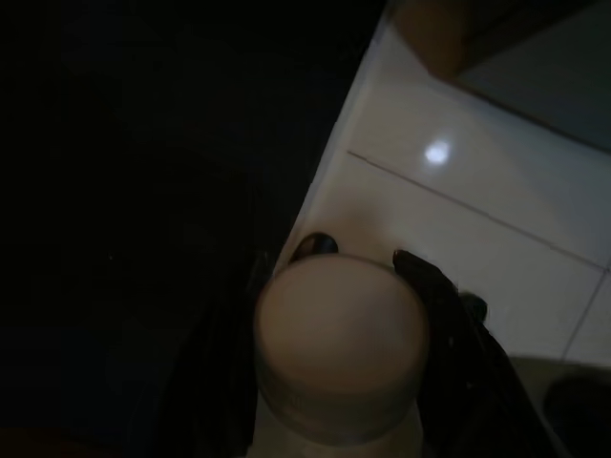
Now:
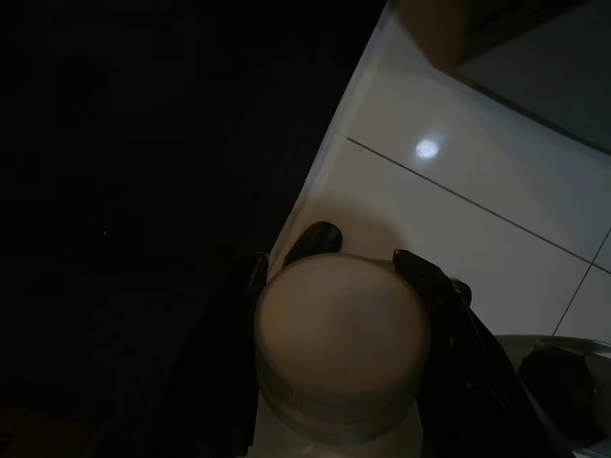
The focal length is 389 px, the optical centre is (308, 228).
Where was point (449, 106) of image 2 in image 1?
[450, 115]
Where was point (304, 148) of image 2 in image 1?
[304, 163]
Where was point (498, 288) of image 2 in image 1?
[508, 298]
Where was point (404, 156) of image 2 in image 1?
[406, 167]
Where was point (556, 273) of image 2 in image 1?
[567, 281]
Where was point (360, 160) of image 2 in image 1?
[361, 173]
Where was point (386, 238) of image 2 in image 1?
[390, 250]
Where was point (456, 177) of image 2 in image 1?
[460, 187]
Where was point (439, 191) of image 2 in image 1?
[443, 201]
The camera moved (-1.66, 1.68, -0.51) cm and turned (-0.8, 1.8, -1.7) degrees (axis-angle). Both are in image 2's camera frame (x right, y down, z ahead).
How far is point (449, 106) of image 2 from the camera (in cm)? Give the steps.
In image 1: (450, 115)
Lens distortion: small
Without the rotation = (450, 115) rotated by (0.8, -1.8, 1.7) degrees = (440, 114)
Disparity in x = 440 - 449 = -9 px, too small to triangulate
Depth by eye ~ 66.7 cm
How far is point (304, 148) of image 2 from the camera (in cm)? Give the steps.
In image 1: (304, 163)
Lens distortion: small
Without the rotation = (304, 163) rotated by (0.8, -1.8, 1.7) degrees = (294, 157)
Disparity in x = 294 - 304 = -10 px
Pixels from centre = 294 - 308 = -14 px
Depth = (focal length * move right - pixels from centre * move ahead) / disparity = (389 * (-1.66) - (-14) * (-0.51)) / (-10) = (-645.74 - 7.14) / (-10) = -652.88 / (-10) = 65.3 cm
